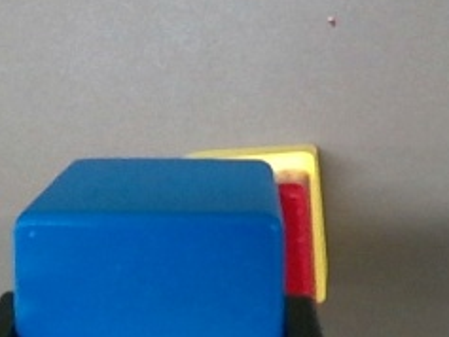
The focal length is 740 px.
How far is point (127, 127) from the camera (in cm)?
30.0
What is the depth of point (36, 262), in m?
0.14
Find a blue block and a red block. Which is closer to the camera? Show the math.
Blue block: pixel (148, 309), depth ≈ 13.5 cm
Red block: pixel (302, 241), depth ≈ 20.8 cm
Depths: 13.5 < 20.8
Answer: blue block
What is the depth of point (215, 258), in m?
0.13
